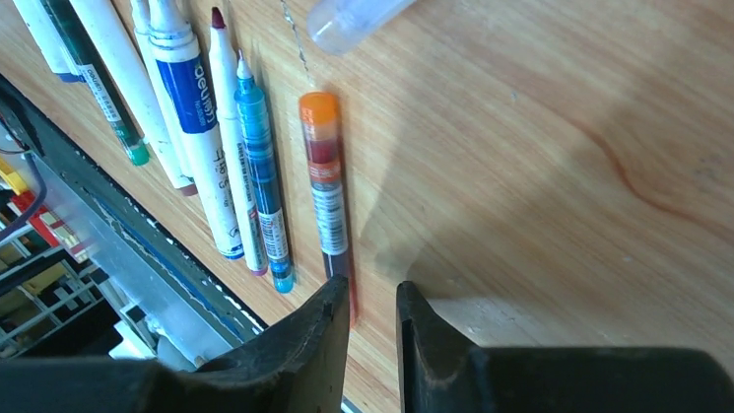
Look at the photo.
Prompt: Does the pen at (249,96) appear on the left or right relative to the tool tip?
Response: Left.

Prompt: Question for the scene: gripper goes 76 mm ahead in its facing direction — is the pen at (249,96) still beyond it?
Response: Nope.

